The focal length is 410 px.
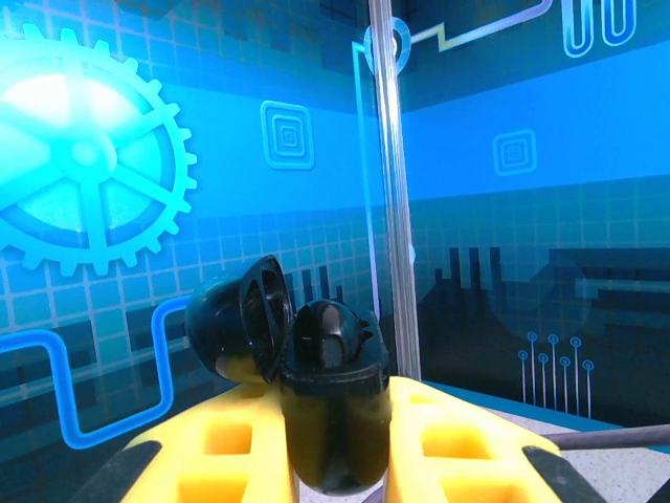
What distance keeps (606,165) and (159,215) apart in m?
0.688

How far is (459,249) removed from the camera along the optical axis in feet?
2.765

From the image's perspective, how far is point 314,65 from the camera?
2.523ft

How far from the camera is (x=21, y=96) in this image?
44.5cm

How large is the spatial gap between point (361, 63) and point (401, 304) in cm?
53.3

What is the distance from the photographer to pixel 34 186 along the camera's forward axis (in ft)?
1.481

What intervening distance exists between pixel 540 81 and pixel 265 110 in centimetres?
47.5

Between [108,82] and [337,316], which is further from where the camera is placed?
[108,82]

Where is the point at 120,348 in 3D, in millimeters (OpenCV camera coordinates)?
(-271, 123, 513)

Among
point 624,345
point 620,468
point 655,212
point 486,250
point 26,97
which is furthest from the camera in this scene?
point 486,250

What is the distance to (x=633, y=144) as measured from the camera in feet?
2.035

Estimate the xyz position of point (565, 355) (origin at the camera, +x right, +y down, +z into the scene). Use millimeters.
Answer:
(416, 189, 727)

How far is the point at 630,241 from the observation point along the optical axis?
2.100 feet

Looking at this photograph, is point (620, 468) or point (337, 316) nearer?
point (337, 316)

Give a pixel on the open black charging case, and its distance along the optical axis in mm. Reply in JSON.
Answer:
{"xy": [333, 356], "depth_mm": 69}

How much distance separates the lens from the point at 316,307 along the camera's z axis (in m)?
0.077

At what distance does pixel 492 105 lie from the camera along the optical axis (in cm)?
75.5

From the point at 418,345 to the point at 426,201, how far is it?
0.325 meters
